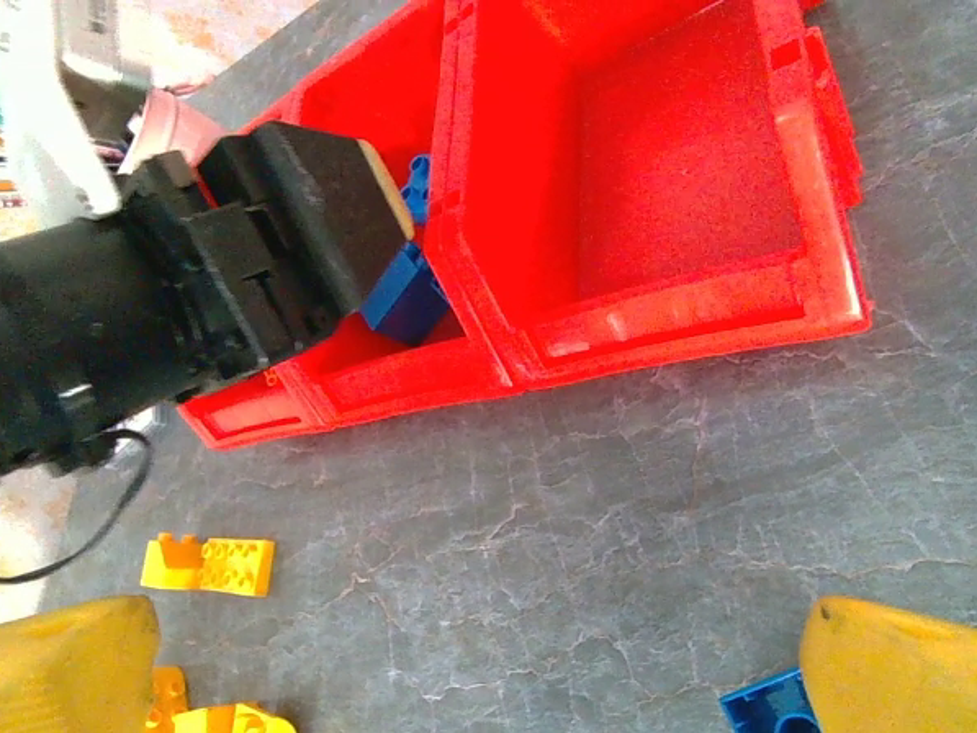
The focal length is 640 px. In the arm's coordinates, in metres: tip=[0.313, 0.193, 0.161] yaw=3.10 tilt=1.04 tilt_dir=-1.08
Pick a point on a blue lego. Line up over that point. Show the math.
Blue lego: pixel (769, 712)
Where the gripper would land: (791, 634)
Gap right in the picture ~ -0.005 m
Gap up in the picture ~ -0.020 m
Picture right, in the arm's axes = (cos(yaw), sin(yaw)) = (cos(3.10), sin(3.10)) = (-0.999, 0.042)
Picture up, in the arm's axes = (-sin(yaw), cos(yaw)) = (-0.042, -0.999)
Move = gap right * picture right + gap up * picture up = -0.005 * (-0.999, 0.042) + (-0.020) * (-0.042, -0.999) = (0.006, 0.020) m
Goal = tip + move = (0.313, 0.193) + (0.006, 0.020) = (0.319, 0.213) m
Distance to move = sqrt(0.006**2 + 0.020**2) = 0.021 m
Lined up before the move (within 0.02 m)? 0.021 >= 0.02, so no
